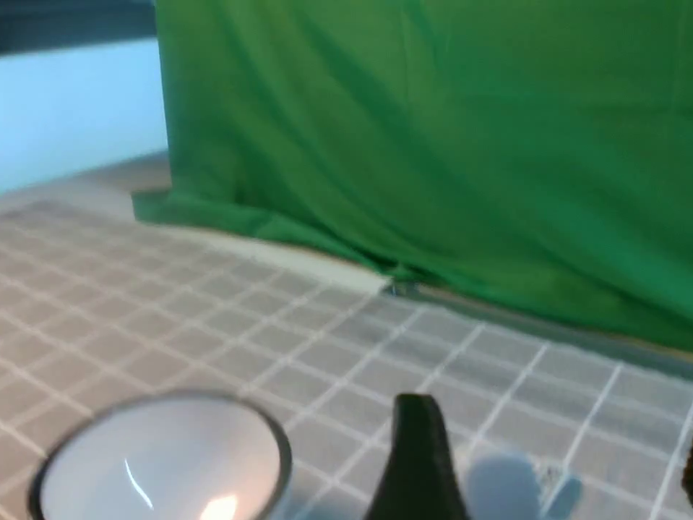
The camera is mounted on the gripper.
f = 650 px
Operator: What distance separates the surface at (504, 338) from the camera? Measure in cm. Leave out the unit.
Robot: 48.7
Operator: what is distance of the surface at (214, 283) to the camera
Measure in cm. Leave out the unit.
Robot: 58.2
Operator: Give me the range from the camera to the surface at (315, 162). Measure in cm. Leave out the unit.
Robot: 61.9
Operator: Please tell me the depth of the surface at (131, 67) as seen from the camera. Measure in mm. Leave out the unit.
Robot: 1779
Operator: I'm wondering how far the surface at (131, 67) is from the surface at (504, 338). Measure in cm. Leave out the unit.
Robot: 158.0
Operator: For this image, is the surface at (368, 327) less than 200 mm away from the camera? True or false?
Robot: false
